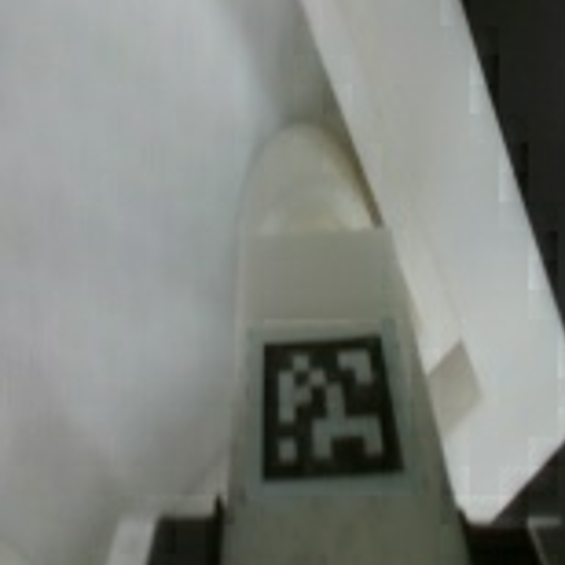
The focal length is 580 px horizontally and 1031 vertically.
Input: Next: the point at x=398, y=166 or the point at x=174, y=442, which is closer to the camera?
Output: point at x=398, y=166
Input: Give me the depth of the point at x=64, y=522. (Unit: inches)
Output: 6.9
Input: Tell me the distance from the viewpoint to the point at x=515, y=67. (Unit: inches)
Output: 6.1
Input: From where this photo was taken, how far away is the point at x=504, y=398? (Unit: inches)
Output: 5.8
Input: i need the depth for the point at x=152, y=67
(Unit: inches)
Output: 5.7
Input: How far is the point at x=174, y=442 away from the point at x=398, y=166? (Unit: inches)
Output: 3.2
